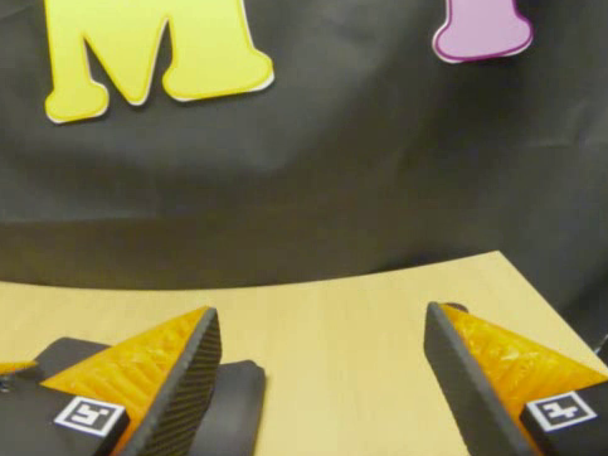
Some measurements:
Estimate how far the jeans seen at (232, 427) lies from the spot at pixel (137, 194) in the physical scene. 16.7 in
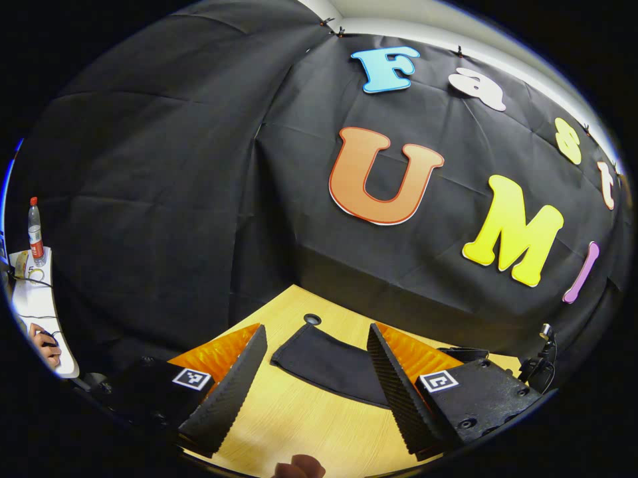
Estimate how far the spot at pixel (167, 156) lies from the spot at pixel (377, 144) in the physical scene. 23.8 in
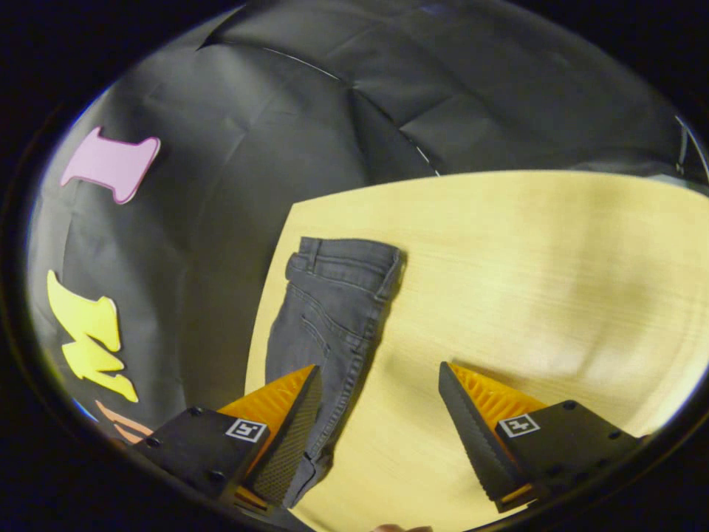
Estimate how far the spot at pixel (264, 239) lies from the tabletop seen at (531, 266) in the physical scene. 20.4 in
